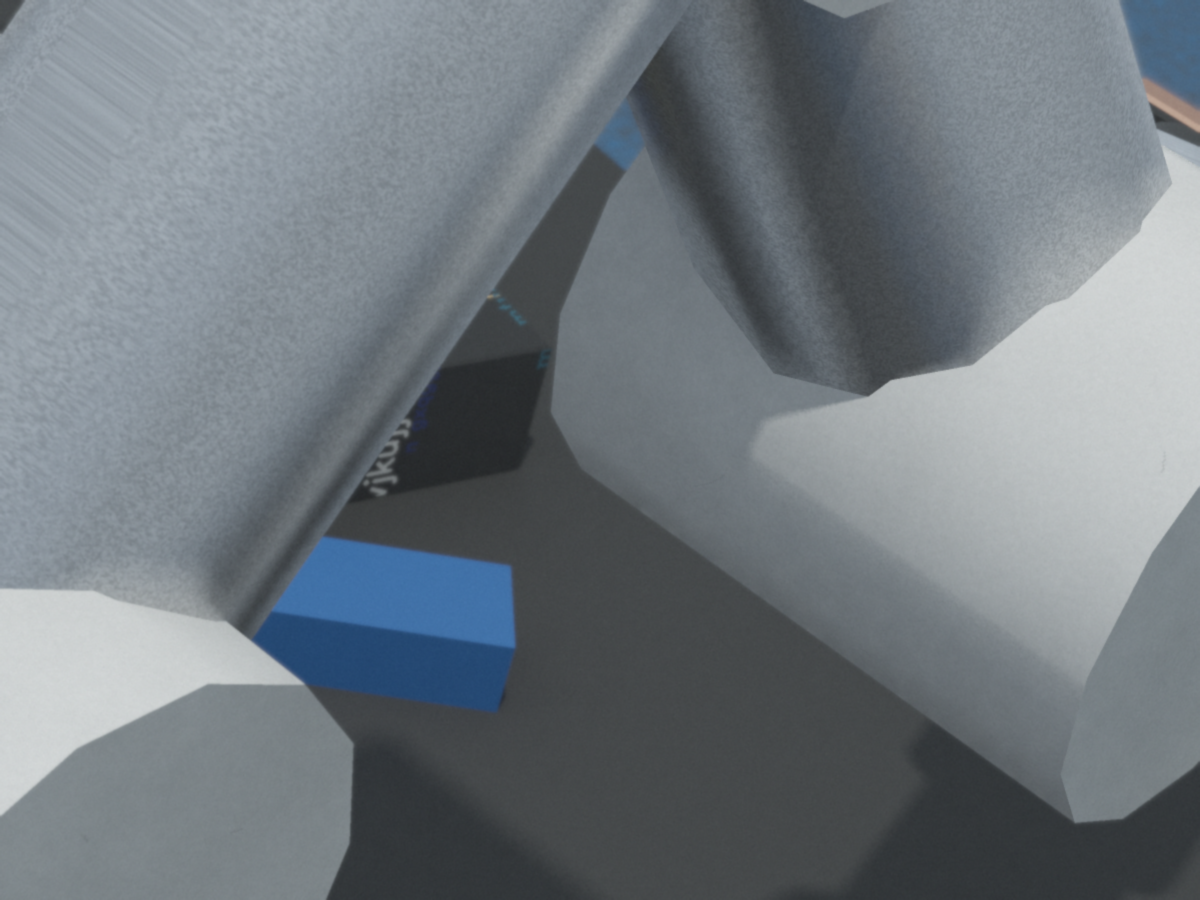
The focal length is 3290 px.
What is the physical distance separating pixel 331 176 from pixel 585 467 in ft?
0.429

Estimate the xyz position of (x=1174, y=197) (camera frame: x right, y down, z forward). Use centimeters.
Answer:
(7.8, -3.4, 45.0)

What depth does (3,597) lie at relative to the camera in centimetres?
37.4

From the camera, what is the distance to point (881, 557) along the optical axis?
446 millimetres

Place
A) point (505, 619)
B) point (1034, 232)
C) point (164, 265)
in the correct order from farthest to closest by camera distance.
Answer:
point (505, 619)
point (1034, 232)
point (164, 265)

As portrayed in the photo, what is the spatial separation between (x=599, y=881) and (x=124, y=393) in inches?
13.88

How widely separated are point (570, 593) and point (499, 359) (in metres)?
0.059

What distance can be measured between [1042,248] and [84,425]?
0.431 ft

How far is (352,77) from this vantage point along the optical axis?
0.373 metres

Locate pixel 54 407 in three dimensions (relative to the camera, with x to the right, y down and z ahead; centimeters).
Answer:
(-6.2, -0.5, 37.4)

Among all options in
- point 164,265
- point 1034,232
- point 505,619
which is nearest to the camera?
point 164,265

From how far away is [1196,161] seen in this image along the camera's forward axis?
1.706 ft

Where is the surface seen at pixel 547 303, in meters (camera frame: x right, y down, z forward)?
(-0.014, -0.040, 0.894)

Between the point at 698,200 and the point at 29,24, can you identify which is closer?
the point at 29,24

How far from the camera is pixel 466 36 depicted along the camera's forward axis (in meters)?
0.376

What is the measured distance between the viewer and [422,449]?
80.1cm

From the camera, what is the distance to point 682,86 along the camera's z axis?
0.422 meters

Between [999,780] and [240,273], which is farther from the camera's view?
[999,780]

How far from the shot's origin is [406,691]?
0.741 meters

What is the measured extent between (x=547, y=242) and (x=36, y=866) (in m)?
0.569

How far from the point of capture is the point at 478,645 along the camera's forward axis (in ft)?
2.410

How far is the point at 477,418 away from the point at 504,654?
0.088 metres

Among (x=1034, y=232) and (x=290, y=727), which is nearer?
(x=290, y=727)
